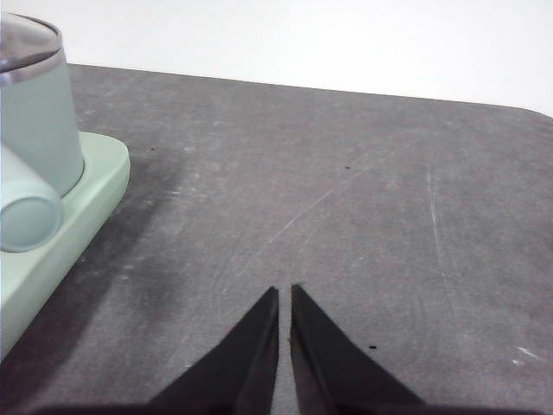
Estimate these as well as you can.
Question: The spot at pixel (x=29, y=378) to the steamer seen at (x=34, y=121), how far in inches? Number only.
Answer: 5.6

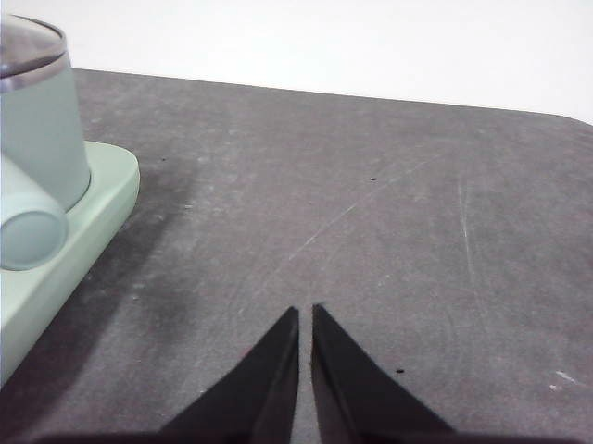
Question: The spot at pixel (x=177, y=403) to the spot at pixel (x=492, y=237), how far in inches? Number only.
Answer: 11.6

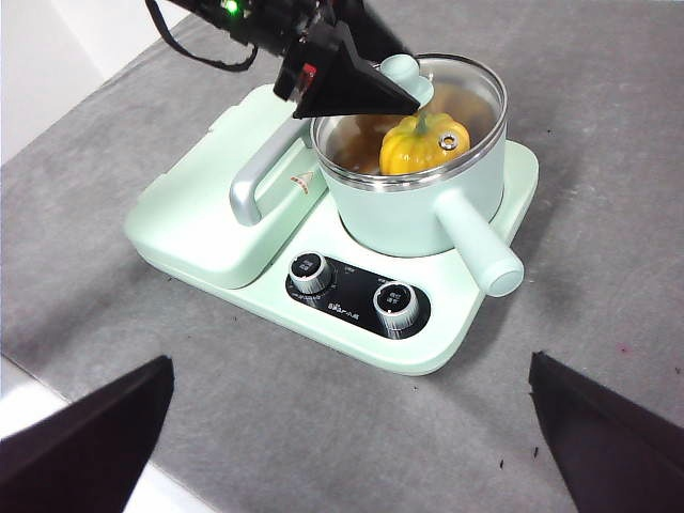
Question: The lid seen at (x=470, y=92) to the pumpkin seen at (x=418, y=144), how far in inches? Number only.
Answer: 2.3

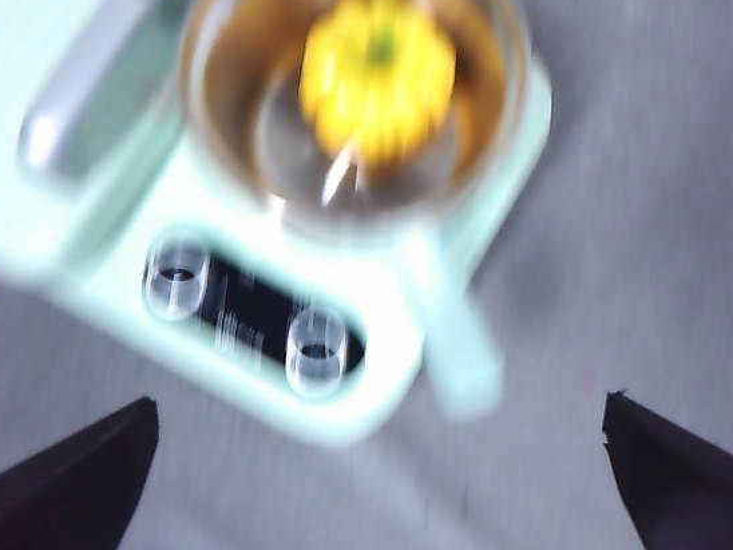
Question: The pumpkin seen at (x=379, y=75) to the spot at pixel (x=302, y=265), how far in inches? Number only.
Answer: 4.4

